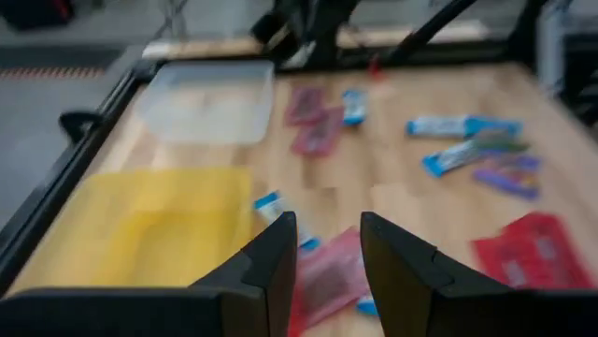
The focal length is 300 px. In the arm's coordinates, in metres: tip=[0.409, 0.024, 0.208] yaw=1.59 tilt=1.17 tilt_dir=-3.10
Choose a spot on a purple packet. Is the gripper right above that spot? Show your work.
Purple packet: at (507, 171)
Going straight down, the gripper lands: below the picture
Gap right in the picture ~ 0.236 m
Gap up in the picture ~ 0.206 m
Picture right, in the arm's axes = (cos(yaw), sin(yaw)) = (cos(1.59), sin(1.59)) = (-0.019, 1.000)
Picture up, in the arm's axes = (-sin(yaw), cos(yaw)) = (-1.000, -0.019)
Move = gap right * picture right + gap up * picture up = 0.236 * (-0.019, 1.000) + 0.206 * (-1.000, -0.019) = (-0.210, 0.232) m
Target = tip + move = (0.409, 0.024) + (-0.210, 0.232) = (0.199, 0.256) m
Length of the move = sqrt((-0.210)**2 + 0.232**2) = 0.313 m
Lined up (within 0.02 m)? 0.313 >= 0.02, so no
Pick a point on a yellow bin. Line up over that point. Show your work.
Yellow bin: at (150, 226)
Going straight down, the gripper lands: below the picture
Gap right in the picture ~ -0.204 m
Gap up in the picture ~ 0.153 m
Picture right, in the arm's axes = (cos(yaw), sin(yaw)) = (cos(1.59), sin(1.59)) = (-0.019, 1.000)
Picture up, in the arm's axes = (-sin(yaw), cos(yaw)) = (-1.000, -0.019)
Move = gap right * picture right + gap up * picture up = -0.204 * (-0.019, 1.000) + 0.153 * (-1.000, -0.019) = (-0.149, -0.207) m
Target = tip + move = (0.409, 0.024) + (-0.149, -0.207) = (0.260, -0.183) m
Length of the move = sqrt((-0.149)**2 + (-0.207)**2) = 0.255 m
Lined up already (within 0.02 m)? 0.255 >= 0.02, so no
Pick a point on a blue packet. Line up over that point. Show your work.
Blue packet: at (462, 126)
Going straight down, the gripper lands: below the picture
Gap right in the picture ~ 0.211 m
Gap up in the picture ~ 0.293 m
Picture right, in the arm's axes = (cos(yaw), sin(yaw)) = (cos(1.59), sin(1.59)) = (-0.019, 1.000)
Picture up, in the arm's axes = (-sin(yaw), cos(yaw)) = (-1.000, -0.019)
Move = gap right * picture right + gap up * picture up = 0.211 * (-0.019, 1.000) + 0.293 * (-1.000, -0.019) = (-0.297, 0.205) m
Target = tip + move = (0.409, 0.024) + (-0.297, 0.205) = (0.112, 0.229) m
Length of the move = sqrt((-0.297)**2 + 0.205**2) = 0.361 m
Lined up already (within 0.02 m)? 0.361 >= 0.02, so no
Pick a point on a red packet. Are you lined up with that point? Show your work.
Red packet: at (316, 139)
Going straight down, the gripper lands: below the picture
Gap right in the picture ~ 0.001 m
Gap up in the picture ~ 0.289 m
Picture right, in the arm's axes = (cos(yaw), sin(yaw)) = (cos(1.59), sin(1.59)) = (-0.019, 1.000)
Picture up, in the arm's axes = (-sin(yaw), cos(yaw)) = (-1.000, -0.019)
Move = gap right * picture right + gap up * picture up = 0.001 * (-0.019, 1.000) + 0.289 * (-1.000, -0.019) = (-0.289, -0.004) m
Target = tip + move = (0.409, 0.024) + (-0.289, -0.004) = (0.120, 0.020) m
Length of the move = sqrt((-0.289)**2 + (-0.004)**2) = 0.289 m
Lined up (within 0.02 m)? 0.289 >= 0.02, so no
